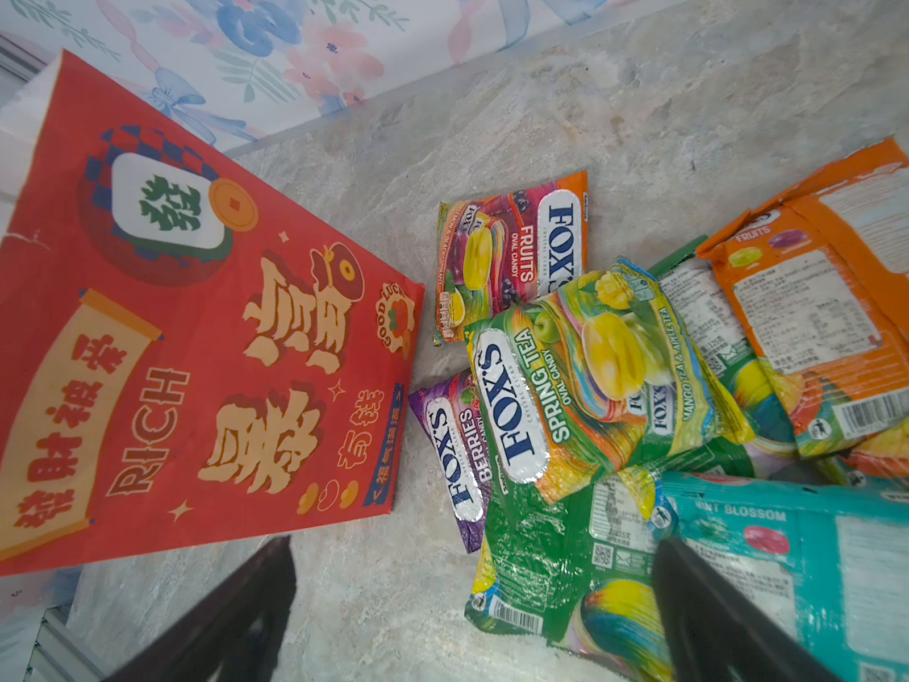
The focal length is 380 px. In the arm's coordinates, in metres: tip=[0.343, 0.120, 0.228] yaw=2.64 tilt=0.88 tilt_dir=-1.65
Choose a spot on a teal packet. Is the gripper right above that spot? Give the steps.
Teal packet: pixel (874, 567)
Spot straight below the gripper: (592, 506)
Offset right in the picture ≈ 0.128 m
Offset up in the picture ≈ -0.020 m
Picture right, in the arm's axes = (cos(yaw), sin(yaw)) = (cos(2.64), sin(2.64)) = (-0.877, 0.481)
Picture up, in the arm's axes = (-sin(yaw), cos(yaw)) = (-0.481, -0.877)
Move = offset right * picture right + offset up * picture up = 0.128 * (-0.877, 0.481) + (-0.020) * (-0.481, -0.877) = (-0.103, 0.079) m
New position = tip + move = (0.343, 0.120) + (-0.103, 0.079) = (0.240, 0.199) m
Length of the move = sqrt((-0.103)^2 + 0.079^2) = 0.130 m
Lined up (within 0.02 m)? 0.130 >= 0.02, so no
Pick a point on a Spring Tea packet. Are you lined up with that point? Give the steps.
Spring Tea packet: pixel (578, 378)
Spot straight below the gripper: (592, 506)
Offset right in the picture ≈ 0.004 m
Offset up in the picture ≈ 0.071 m
Picture right, in the arm's axes = (cos(yaw), sin(yaw)) = (cos(2.64), sin(2.64)) = (-0.877, 0.481)
Picture up, in the arm's axes = (-sin(yaw), cos(yaw)) = (-0.481, -0.877)
Move = offset right * picture right + offset up * picture up = 0.004 * (-0.877, 0.481) + 0.071 * (-0.481, -0.877) = (-0.038, -0.060) m
New position = tip + move = (0.343, 0.120) + (-0.038, -0.060) = (0.305, 0.060) m
Length of the move = sqrt((-0.038)^2 + (-0.060)^2) = 0.071 m
Lined up (within 0.02 m)? 0.071 >= 0.02, so no
